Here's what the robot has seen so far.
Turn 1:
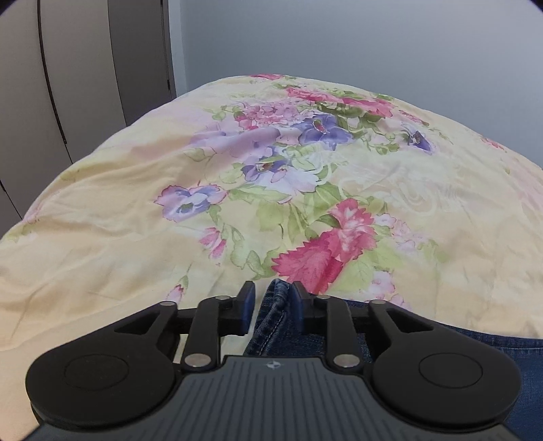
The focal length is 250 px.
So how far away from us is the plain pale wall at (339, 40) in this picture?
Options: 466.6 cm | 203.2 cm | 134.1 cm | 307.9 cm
134.1 cm
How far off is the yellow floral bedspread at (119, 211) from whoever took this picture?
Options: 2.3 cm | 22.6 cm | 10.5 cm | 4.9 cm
22.6 cm
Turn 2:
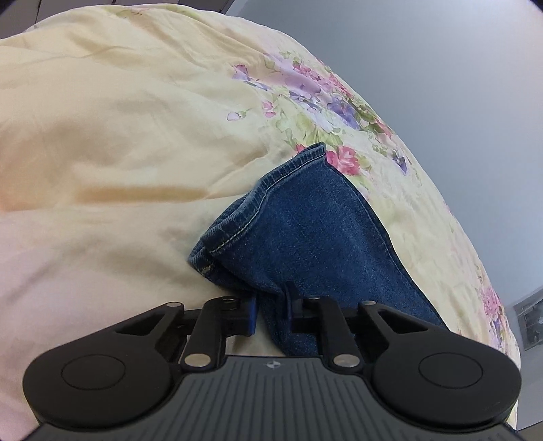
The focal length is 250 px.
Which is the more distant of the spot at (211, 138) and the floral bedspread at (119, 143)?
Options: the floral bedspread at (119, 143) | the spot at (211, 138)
the spot at (211, 138)
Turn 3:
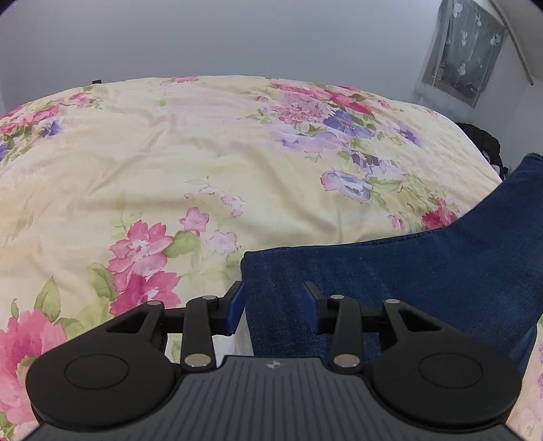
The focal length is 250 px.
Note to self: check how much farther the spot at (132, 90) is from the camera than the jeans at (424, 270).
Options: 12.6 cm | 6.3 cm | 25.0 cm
25.0 cm
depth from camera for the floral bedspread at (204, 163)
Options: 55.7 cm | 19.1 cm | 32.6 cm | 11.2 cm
32.6 cm
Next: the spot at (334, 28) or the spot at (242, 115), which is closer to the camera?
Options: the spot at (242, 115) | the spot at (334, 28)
the spot at (242, 115)
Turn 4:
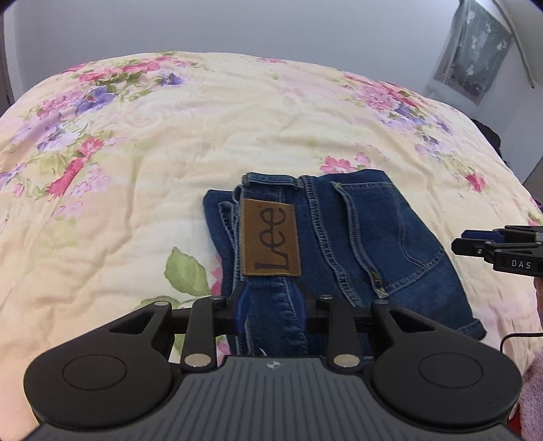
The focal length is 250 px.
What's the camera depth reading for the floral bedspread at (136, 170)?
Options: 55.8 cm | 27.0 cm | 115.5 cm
27.0 cm
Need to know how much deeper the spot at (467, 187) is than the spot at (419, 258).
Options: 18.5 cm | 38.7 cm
18.5 cm
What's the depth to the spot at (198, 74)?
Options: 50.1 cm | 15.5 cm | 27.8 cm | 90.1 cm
50.1 cm
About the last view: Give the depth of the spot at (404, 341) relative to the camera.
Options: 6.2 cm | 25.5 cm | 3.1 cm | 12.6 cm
6.2 cm
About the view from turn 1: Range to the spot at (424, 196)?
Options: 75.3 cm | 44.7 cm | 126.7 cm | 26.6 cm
26.6 cm
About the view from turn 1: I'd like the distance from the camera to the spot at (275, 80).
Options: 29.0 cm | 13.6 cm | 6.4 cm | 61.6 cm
61.6 cm
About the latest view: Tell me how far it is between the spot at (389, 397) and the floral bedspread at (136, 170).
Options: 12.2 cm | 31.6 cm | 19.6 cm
31.6 cm
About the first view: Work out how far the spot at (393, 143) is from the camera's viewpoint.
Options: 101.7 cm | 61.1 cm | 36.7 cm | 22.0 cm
36.7 cm
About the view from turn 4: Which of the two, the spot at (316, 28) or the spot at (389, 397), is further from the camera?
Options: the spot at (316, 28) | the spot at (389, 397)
the spot at (316, 28)
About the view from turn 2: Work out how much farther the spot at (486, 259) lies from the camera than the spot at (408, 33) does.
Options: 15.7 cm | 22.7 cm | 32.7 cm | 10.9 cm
22.7 cm
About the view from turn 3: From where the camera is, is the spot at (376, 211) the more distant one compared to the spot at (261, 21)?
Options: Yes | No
No
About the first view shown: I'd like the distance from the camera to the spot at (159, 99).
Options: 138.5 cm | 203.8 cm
203.8 cm
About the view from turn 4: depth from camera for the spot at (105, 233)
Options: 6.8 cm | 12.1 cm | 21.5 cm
21.5 cm
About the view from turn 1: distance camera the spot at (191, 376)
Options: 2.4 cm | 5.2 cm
5.2 cm
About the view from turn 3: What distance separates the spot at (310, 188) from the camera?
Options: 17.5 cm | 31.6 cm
31.6 cm
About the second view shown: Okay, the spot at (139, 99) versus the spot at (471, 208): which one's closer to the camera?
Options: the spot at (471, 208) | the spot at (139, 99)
the spot at (139, 99)
